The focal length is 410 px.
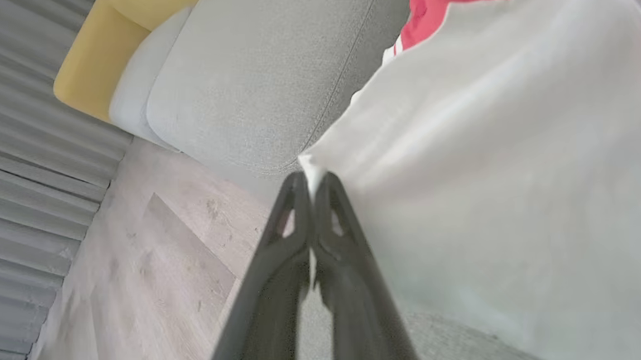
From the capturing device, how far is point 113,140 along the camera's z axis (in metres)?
3.171

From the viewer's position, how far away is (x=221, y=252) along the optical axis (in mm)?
1274

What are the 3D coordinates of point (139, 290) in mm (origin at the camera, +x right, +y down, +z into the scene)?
(-759, 464, 1702)

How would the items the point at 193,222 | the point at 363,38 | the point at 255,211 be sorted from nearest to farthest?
the point at 363,38 < the point at 255,211 < the point at 193,222

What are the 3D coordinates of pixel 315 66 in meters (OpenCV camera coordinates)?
(-0.006, -0.140, 0.488)

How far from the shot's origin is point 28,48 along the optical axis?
276.3 centimetres

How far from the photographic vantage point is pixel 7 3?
2.645m

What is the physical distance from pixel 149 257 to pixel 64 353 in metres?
1.082

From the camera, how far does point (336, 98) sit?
46.5 cm

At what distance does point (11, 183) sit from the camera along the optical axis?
2.866 m

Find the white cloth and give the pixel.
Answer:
(526, 167)

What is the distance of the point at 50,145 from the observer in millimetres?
2953

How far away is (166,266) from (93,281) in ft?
3.626

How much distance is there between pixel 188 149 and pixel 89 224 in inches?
109.68

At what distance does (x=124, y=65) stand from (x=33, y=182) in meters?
1.336

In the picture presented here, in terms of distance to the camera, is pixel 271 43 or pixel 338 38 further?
pixel 271 43

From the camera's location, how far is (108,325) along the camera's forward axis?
184.7 cm

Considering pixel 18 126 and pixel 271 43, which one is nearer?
pixel 271 43
